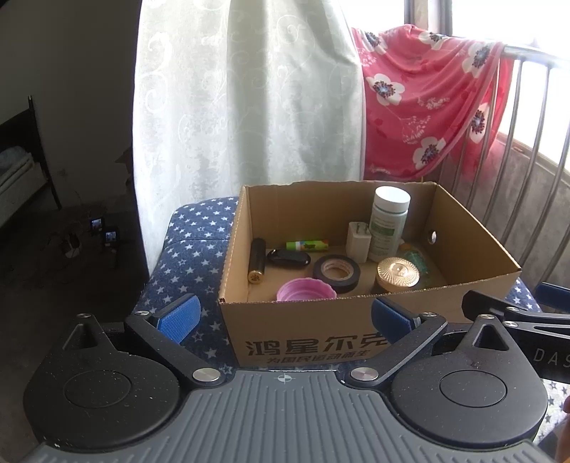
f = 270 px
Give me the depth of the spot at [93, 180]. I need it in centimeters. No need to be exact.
Roughly 152 centimeters.

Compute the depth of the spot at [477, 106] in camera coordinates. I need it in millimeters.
Roughly 868 millimeters.

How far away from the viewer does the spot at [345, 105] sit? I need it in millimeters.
Roughly 948 millimeters.

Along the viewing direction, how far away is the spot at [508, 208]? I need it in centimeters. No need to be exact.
Roughly 88 centimeters.

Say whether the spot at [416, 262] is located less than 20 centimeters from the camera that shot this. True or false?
False.

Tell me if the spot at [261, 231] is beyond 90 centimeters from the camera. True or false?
False.

